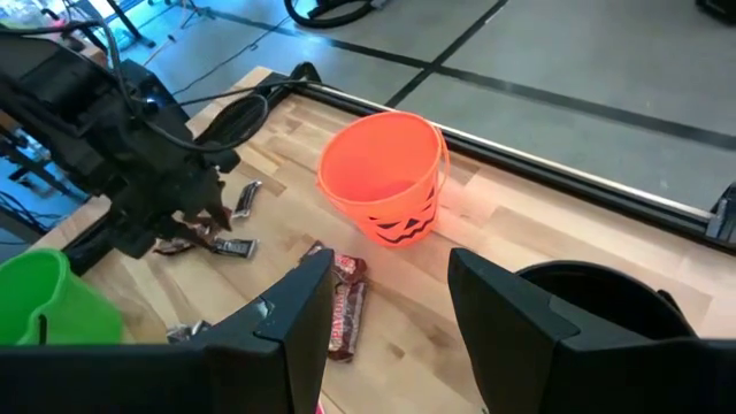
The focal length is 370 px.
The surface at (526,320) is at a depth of 69 millimetres.
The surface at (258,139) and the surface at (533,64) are 1745 millimetres apart.
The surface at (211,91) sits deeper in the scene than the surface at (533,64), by 785 millimetres.
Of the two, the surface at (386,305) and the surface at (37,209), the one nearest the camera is the surface at (386,305).
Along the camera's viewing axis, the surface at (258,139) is 718 millimetres out.
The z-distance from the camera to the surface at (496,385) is 81 millimetres.
